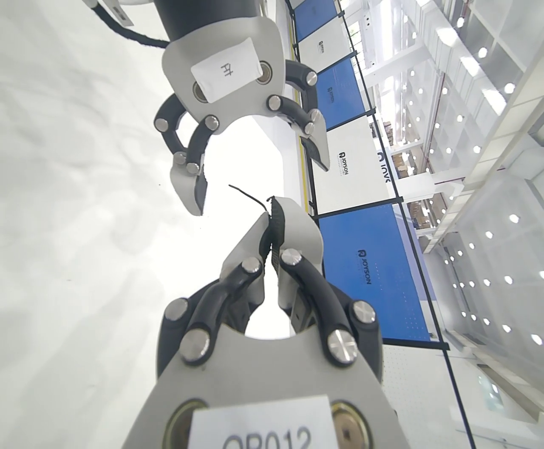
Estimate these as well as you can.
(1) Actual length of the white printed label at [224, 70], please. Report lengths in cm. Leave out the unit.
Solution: 3.9
